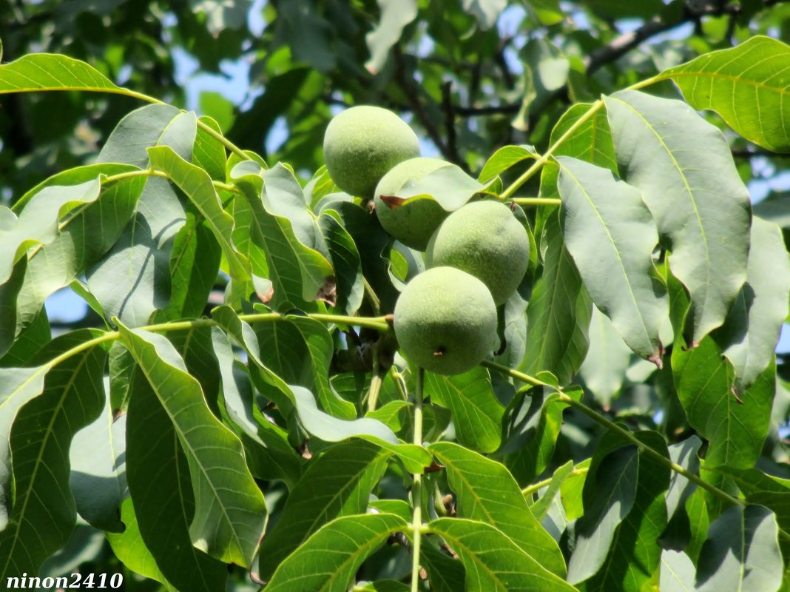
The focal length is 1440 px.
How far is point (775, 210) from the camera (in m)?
0.859
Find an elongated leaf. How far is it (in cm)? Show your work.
Location: (686, 197)
Edge pixels: (640, 92), (728, 308)
Size in pixels = sqrt((728 - 640)^2 + (308 - 92)^2) = 233 px
True size: about 9.7 cm
Depth = focal length * true size / size in pixels = 1440 * 9.7 / 233 = 59.9 cm
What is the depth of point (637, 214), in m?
0.599
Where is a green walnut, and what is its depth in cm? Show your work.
Location: (445, 321)
Edge pixels: (427, 269), (464, 371)
Size in pixels = sqrt((464 - 427)^2 + (371 - 269)^2) = 109 px
True size: about 4.6 cm
Depth = focal length * true size / size in pixels = 1440 * 4.6 / 109 = 60.8 cm
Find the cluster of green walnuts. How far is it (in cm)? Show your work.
Location: (444, 239)
Edge pixels: (357, 108), (492, 350)
Size in pixels = sqrt((492 - 357)^2 + (350 - 108)^2) = 277 px
True size: about 12.4 cm
Depth = focal length * true size / size in pixels = 1440 * 12.4 / 277 = 64.5 cm
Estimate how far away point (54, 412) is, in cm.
61.2
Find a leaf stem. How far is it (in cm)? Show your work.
Location: (619, 431)
Edge pixels: (484, 360), (743, 505)
Size in pixels = sqrt((743 - 484)^2 + (505 - 360)^2) = 297 px
True size: about 13.1 cm
Depth = focal length * true size / size in pixels = 1440 * 13.1 / 297 = 63.5 cm
